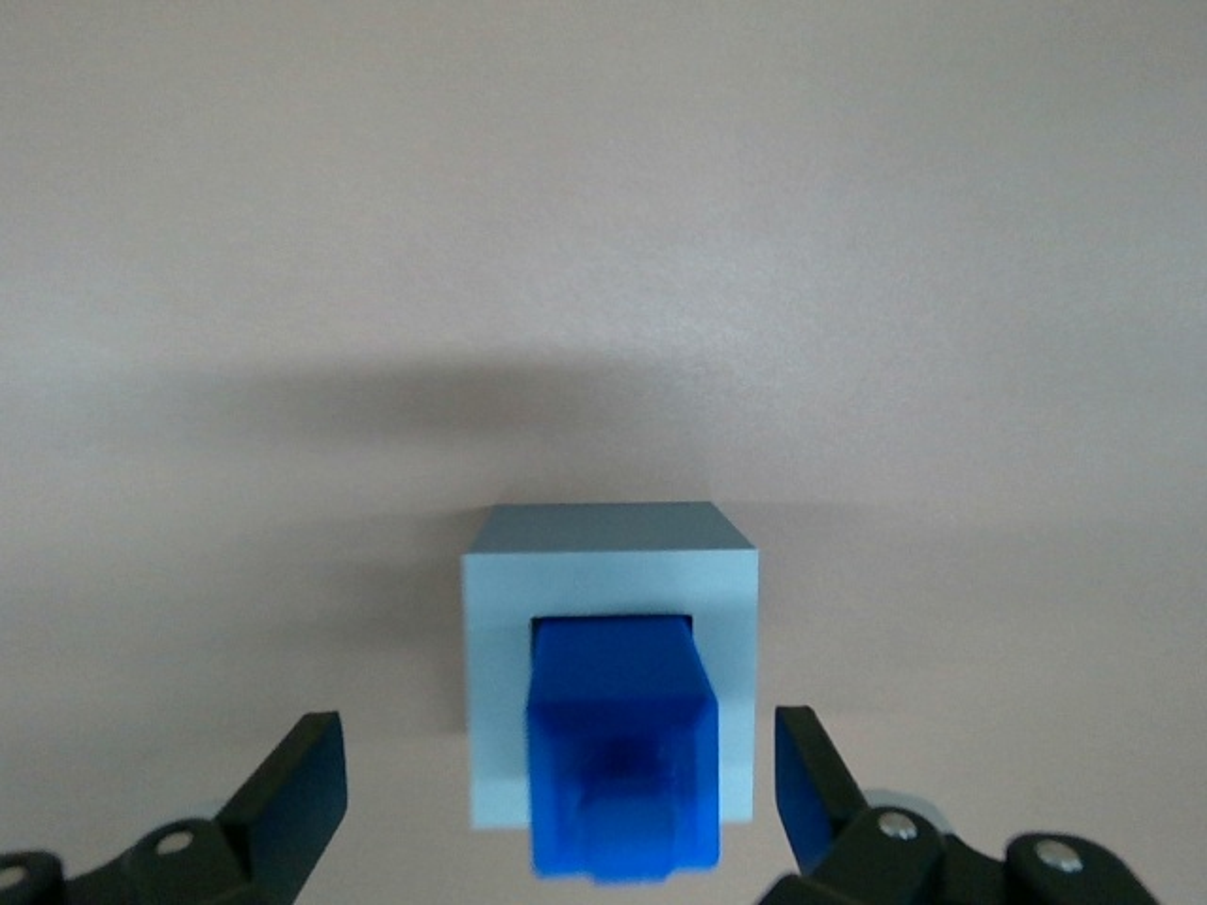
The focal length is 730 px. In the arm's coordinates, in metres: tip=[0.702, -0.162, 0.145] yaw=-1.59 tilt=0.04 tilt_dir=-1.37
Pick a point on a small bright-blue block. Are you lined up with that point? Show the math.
Small bright-blue block: pixel (623, 706)
Where the gripper would land: (572, 599)
Error right in the image ≈ 0.013 m
Error up in the image ≈ -0.009 m
Image right, in the arm's axes = (cos(yaw), sin(yaw)) = (cos(-1.59), sin(-1.59)) = (-0.019, -1.000)
Image up, in the arm's axes = (-sin(yaw), cos(yaw)) = (1.000, -0.019)
Move = error right × image right + error up × image up = 0.013 × (-0.019, -1.000) + (-0.009) × (1.000, -0.019) = (-0.009, -0.013) m
Target = tip + move = (0.702, -0.162) + (-0.009, -0.013) = (0.693, -0.175) m
Length of the move = √((-0.009)² + (-0.013)²) = 0.016 m
Lined up (within 0.02 m)? 0.016 < 0.02, so yes
